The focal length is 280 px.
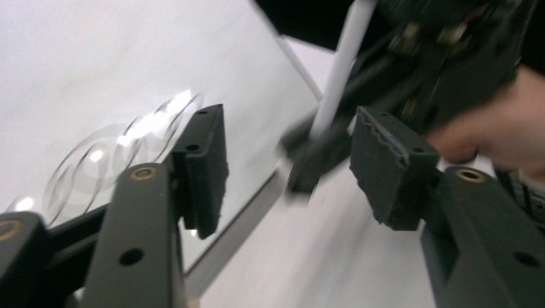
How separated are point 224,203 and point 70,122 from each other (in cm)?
11.8

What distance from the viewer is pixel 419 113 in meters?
0.153

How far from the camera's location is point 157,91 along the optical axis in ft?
0.705

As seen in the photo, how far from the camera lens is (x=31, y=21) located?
0.178 metres

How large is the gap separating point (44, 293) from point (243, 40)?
26.3 cm

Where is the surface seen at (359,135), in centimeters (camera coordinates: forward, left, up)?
(10.8, -3.4, 0.7)

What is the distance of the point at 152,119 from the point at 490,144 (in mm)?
227

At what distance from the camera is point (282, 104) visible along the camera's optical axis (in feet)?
0.944

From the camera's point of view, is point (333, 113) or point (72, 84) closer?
point (333, 113)

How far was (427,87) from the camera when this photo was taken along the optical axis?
0.496 ft

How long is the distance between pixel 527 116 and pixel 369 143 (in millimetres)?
128

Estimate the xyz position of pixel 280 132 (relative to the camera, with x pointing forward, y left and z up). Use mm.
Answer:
(276, -8, 21)

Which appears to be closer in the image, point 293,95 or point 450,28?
point 450,28

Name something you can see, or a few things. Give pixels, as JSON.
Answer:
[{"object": "marker", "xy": [341, 71]}]

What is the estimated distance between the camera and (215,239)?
21.3cm

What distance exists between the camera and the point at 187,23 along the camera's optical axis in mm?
246

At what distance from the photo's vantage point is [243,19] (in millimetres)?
288

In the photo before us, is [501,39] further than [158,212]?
Yes
